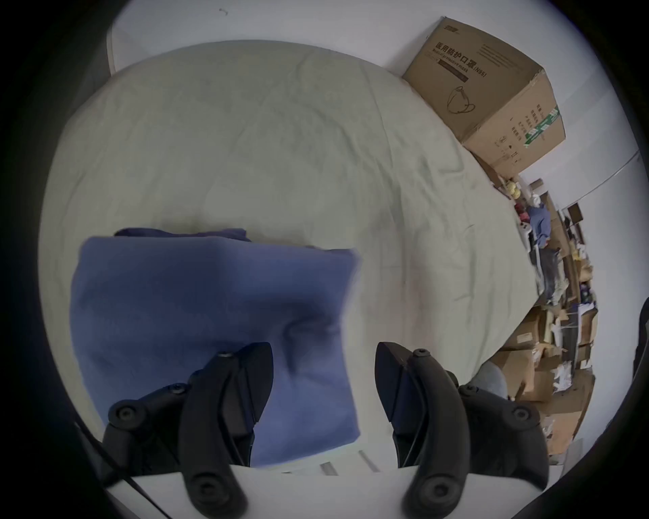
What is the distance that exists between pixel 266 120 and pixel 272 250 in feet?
0.590

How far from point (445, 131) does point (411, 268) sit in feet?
1.900

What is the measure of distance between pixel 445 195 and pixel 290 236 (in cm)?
27.4

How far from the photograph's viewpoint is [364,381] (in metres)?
0.138

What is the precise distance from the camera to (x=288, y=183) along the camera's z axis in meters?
0.168

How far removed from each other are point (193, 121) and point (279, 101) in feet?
0.402

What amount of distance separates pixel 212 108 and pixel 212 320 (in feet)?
0.839

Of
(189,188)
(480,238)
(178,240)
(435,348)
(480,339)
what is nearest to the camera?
(178,240)

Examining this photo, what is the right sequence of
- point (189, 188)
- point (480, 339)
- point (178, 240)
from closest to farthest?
point (178, 240) → point (189, 188) → point (480, 339)

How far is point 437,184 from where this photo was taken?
0.271 m

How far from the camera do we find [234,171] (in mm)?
153

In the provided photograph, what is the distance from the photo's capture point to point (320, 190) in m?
0.177

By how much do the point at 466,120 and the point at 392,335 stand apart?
75.7 cm

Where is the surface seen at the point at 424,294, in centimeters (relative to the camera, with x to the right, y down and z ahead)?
(10.6, 3.6, 18.6)

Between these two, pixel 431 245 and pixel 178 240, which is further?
pixel 431 245

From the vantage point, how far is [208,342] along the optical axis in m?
0.102

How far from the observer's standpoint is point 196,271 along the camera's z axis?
0.104m

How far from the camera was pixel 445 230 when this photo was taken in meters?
0.237

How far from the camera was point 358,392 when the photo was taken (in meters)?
0.134

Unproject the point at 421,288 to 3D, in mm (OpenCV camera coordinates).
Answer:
(103, 31, 187)

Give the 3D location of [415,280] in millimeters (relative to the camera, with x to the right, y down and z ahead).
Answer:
(96, 22, 187)

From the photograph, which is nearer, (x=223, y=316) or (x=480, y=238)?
(x=223, y=316)

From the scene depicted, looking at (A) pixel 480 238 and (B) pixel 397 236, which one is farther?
(A) pixel 480 238
